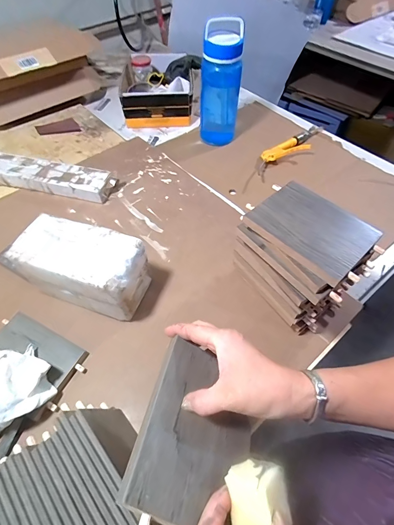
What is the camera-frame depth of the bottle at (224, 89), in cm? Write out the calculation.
Edge pixels: (225, 17), (215, 146)
Real span across the line of sight ~ 34.0 cm
Span in the image = sqrt((225 - 215)**2 + (146 - 17)**2) = 129 px
Focal length ~ 290 px
Distance from the camera = focal length * real span / span in the image = 290 * 34.0 / 129 = 76.4 cm
